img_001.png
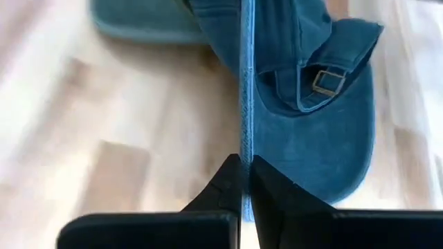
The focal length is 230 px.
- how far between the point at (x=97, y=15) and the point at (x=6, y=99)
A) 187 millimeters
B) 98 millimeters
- B
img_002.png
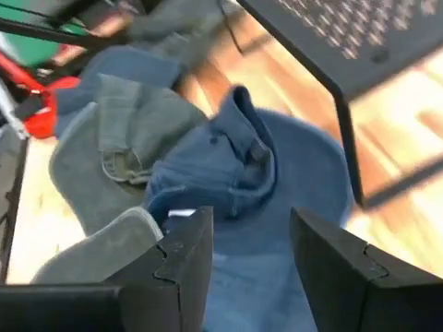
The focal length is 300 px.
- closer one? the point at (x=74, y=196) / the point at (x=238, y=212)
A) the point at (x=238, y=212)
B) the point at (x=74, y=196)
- A
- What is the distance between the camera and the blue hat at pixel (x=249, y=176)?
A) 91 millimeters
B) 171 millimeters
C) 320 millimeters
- C
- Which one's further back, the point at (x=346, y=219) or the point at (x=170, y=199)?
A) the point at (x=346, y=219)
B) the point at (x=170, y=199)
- B
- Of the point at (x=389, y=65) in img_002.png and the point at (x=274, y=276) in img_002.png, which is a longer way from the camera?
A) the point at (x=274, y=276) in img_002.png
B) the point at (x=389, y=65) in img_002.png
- A
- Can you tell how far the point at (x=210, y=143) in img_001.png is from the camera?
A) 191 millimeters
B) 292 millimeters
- A
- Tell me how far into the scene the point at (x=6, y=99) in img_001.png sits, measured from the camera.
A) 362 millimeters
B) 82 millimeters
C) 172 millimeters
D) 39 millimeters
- C
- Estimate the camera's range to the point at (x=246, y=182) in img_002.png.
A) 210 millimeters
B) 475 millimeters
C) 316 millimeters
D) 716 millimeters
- C
